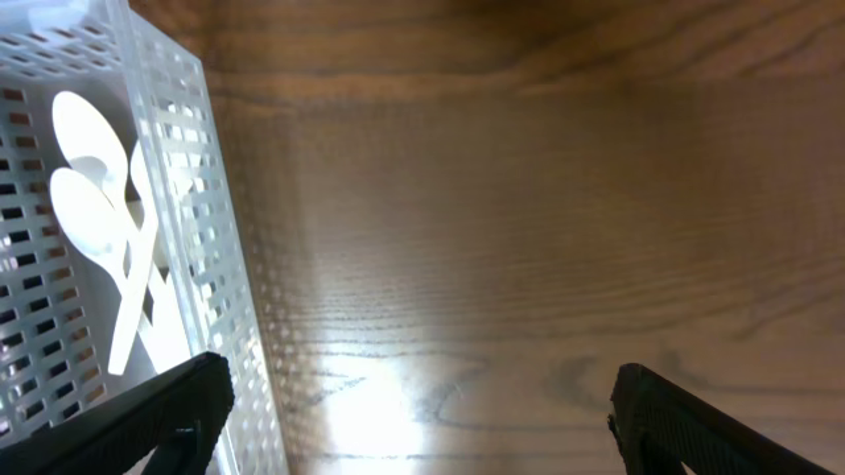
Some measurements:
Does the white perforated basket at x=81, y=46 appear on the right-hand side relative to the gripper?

no

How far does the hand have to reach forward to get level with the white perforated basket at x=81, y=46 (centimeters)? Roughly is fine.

17

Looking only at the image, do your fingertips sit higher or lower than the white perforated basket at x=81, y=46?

lower

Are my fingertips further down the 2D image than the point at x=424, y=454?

no

